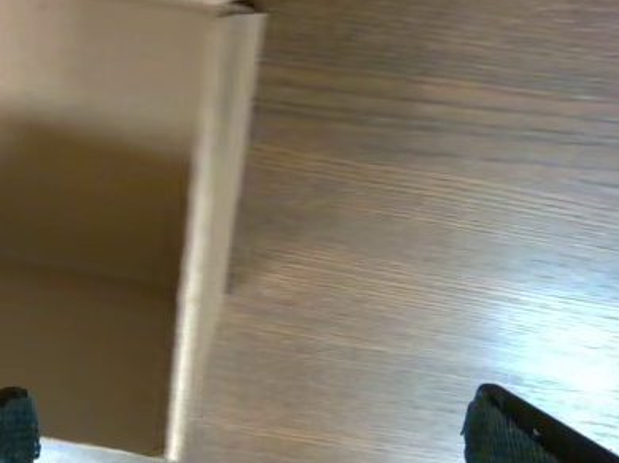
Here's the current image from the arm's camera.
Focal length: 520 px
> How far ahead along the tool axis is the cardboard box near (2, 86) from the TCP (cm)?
16.1
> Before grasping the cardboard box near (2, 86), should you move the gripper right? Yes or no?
No.
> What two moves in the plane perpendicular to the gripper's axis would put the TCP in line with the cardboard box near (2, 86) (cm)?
11.2 to the left / 2.9 up
